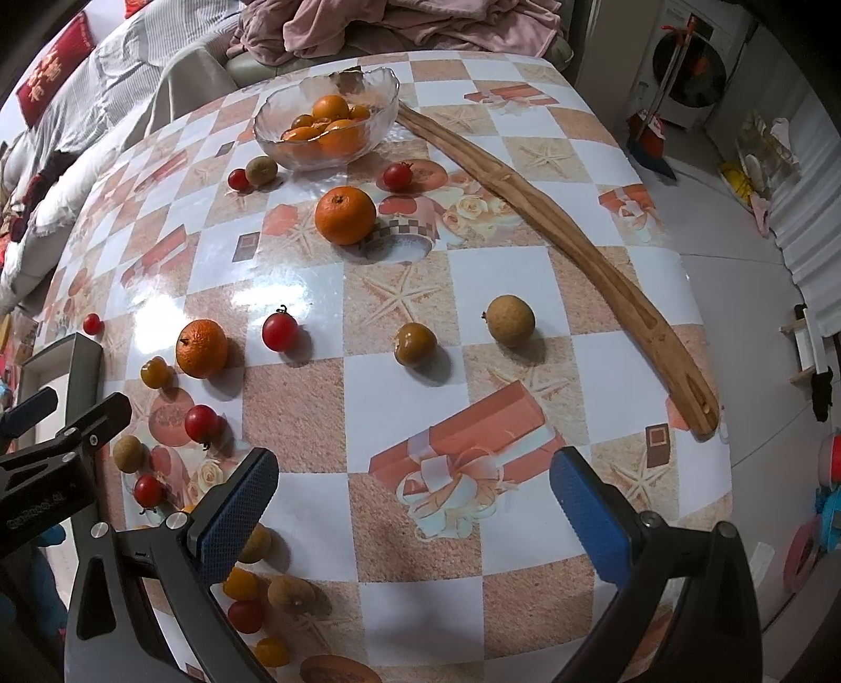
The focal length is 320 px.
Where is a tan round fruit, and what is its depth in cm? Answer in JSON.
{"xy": [509, 319], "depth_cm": 15.4}
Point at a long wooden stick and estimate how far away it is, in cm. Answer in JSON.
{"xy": [608, 280], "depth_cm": 16.8}
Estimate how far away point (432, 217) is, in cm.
20.2
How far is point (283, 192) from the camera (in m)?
0.221
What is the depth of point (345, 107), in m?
0.217
